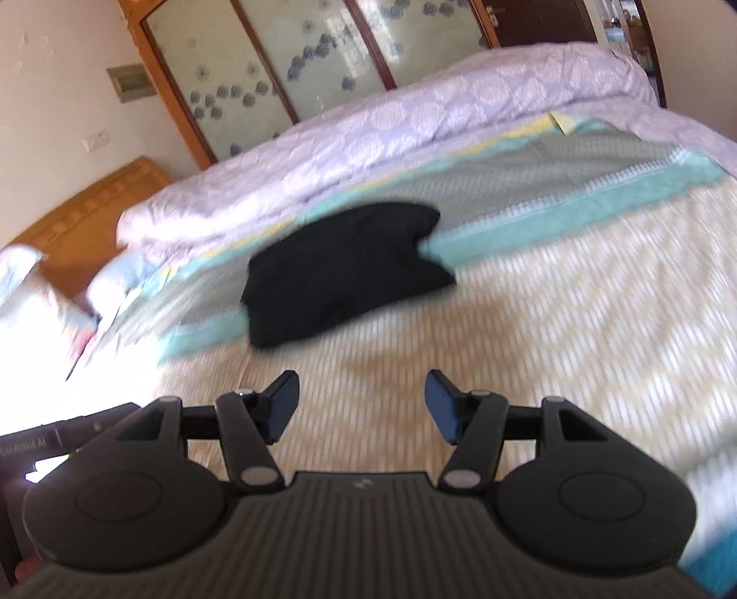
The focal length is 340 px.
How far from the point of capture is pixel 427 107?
78.9 cm

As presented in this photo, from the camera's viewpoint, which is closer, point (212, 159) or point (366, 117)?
point (366, 117)

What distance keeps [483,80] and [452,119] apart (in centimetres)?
15.0

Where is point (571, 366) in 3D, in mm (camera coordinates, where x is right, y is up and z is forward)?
(151, -51, 207)

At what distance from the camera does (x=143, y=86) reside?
1.653m

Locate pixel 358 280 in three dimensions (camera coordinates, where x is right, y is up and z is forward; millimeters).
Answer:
(0, 14, 350)

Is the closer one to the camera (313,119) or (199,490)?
(199,490)

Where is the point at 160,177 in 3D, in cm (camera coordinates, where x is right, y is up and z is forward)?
(-110.5, 65.2, 161.5)

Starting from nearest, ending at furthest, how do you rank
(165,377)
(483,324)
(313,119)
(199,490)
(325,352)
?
(199,490), (483,324), (325,352), (165,377), (313,119)

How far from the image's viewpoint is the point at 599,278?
0.255 meters

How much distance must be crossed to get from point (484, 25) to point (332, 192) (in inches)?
62.68

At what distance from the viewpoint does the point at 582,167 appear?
406mm

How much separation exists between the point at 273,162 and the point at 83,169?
43.54 inches

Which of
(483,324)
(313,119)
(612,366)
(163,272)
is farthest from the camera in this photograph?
(313,119)

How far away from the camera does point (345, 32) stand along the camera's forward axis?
157.0cm

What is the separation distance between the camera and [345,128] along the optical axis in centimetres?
89.2

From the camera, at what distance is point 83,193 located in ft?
3.787

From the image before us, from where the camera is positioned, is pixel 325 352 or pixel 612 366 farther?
pixel 325 352

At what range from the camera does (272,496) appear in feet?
0.166

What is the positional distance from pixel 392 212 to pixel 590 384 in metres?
0.285

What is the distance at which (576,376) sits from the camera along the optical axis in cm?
19.8

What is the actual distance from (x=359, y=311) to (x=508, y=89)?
0.737m

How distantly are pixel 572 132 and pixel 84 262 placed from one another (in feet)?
5.320
